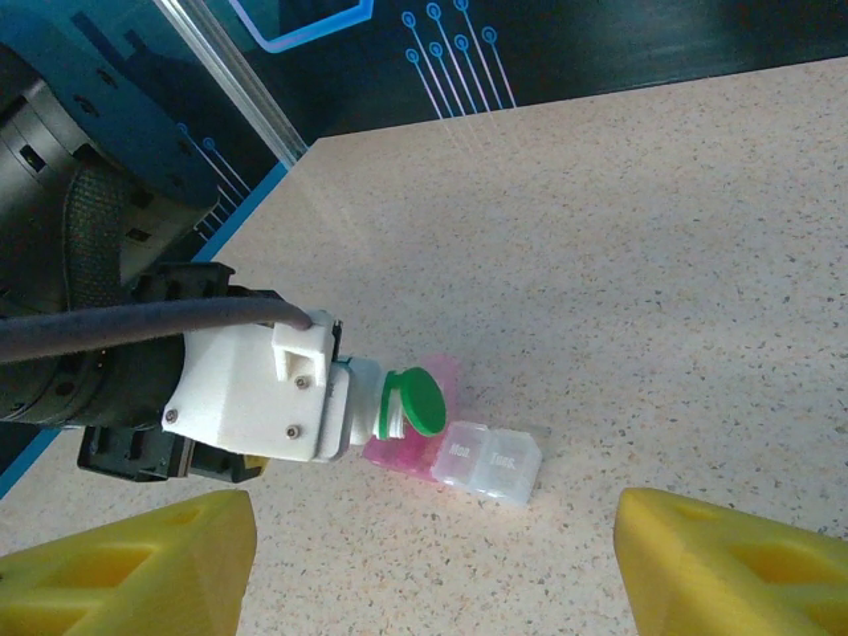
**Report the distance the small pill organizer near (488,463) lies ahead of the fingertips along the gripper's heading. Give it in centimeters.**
About 16.6 centimeters.

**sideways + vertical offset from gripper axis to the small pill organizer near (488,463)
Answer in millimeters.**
You'd move 34 millimeters right and 134 millimeters down.

